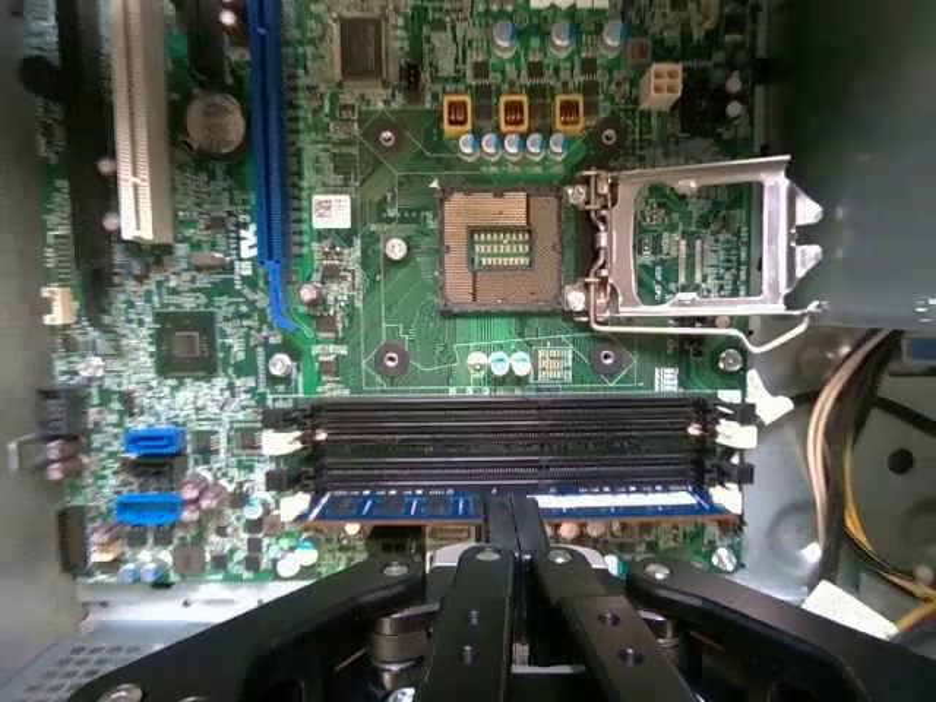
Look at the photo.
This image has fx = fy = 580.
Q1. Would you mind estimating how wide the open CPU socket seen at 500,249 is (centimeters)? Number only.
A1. 4.0

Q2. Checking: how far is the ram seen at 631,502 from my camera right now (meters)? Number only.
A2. 0.190

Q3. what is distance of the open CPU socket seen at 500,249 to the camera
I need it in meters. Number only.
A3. 0.198

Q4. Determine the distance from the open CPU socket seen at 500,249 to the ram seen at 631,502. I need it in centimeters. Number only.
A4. 9.5

